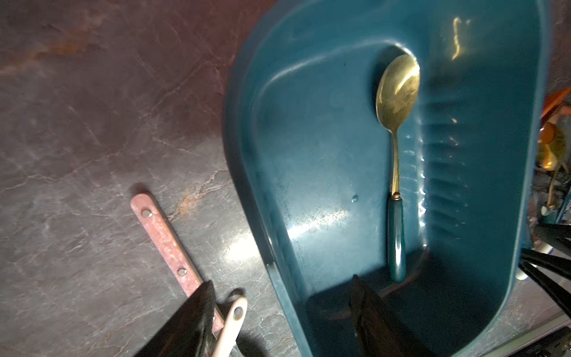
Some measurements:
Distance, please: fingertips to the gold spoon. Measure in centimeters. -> 14.3
